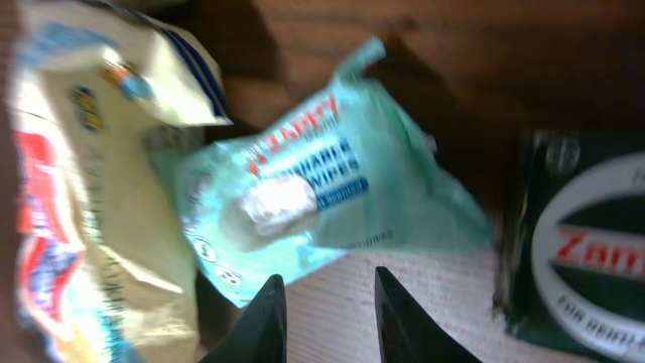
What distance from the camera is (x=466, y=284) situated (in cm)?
12.2

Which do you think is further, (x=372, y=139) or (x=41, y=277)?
(x=41, y=277)

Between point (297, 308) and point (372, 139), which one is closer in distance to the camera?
point (372, 139)

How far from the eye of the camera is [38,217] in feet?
0.365

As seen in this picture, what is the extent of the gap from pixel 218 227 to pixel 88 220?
0.043 metres

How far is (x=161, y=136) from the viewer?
13.9 cm

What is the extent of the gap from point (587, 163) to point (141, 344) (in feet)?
0.543

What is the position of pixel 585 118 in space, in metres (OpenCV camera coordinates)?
(0.083, -0.019, 0.102)

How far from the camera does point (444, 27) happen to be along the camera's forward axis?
11.6 centimetres

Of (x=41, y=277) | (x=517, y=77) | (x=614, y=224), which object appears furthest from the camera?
(x=41, y=277)

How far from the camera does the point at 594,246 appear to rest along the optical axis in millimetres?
83

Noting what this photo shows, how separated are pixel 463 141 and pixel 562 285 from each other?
54mm

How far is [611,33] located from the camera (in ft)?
0.318

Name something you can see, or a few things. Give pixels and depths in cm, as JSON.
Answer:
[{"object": "mint-green wipes pack", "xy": [301, 202], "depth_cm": 10.8}]

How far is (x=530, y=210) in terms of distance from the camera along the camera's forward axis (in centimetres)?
9.1

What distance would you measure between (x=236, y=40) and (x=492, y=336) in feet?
0.545

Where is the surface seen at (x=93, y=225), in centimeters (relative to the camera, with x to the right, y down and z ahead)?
(-7.7, 1.5, 11.0)

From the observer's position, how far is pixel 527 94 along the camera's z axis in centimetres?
10.8
